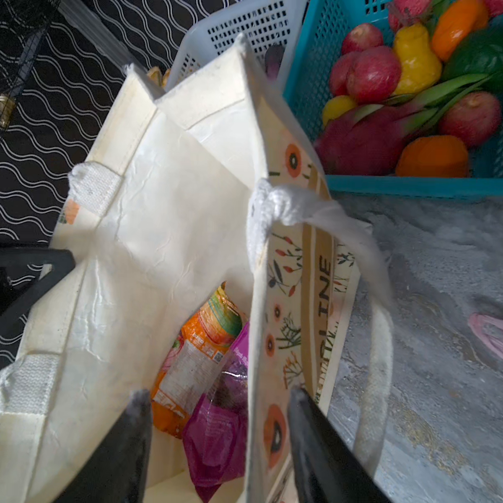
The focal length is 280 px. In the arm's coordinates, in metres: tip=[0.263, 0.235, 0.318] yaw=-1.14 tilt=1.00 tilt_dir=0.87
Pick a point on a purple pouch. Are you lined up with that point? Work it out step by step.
Purple pouch: pixel (216, 430)
Where the gripper would land, going straight down: (252, 398)
Error right in the image ~ -0.107 m
Error up in the image ~ -0.038 m
Image right, in the arm's axes = (cos(yaw), sin(yaw)) = (cos(-1.14), sin(-1.14)) = (0.418, -0.909)
Image up, in the arm's axes = (-sin(yaw), cos(yaw)) = (0.909, 0.418)
Move = error right * image right + error up * image up = -0.107 * (0.418, -0.909) + (-0.038) * (0.909, 0.418) = (-0.079, 0.081) m
Target = tip + move = (0.263, 0.235) + (-0.079, 0.081) = (0.184, 0.316) m
Distance to move = sqrt((-0.079)**2 + 0.081**2) = 0.113 m
Lined up (within 0.02 m)? 0.113 >= 0.02, so no
